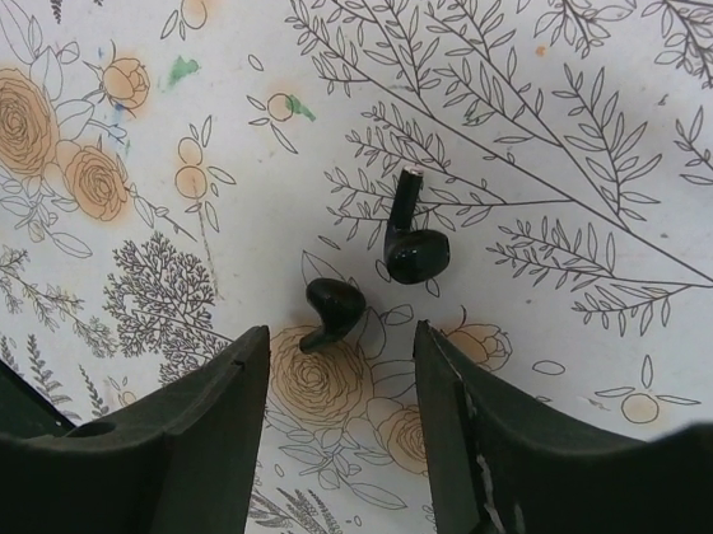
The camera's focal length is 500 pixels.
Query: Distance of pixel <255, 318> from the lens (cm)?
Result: 17.3 cm.
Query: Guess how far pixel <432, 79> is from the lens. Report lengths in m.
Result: 0.131 m.
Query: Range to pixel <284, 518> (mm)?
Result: 196 mm.
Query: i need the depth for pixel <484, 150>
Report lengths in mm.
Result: 132 mm.
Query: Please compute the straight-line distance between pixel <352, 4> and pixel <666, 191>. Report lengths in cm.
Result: 9.2 cm.
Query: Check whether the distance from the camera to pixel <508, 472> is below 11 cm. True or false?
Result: True.
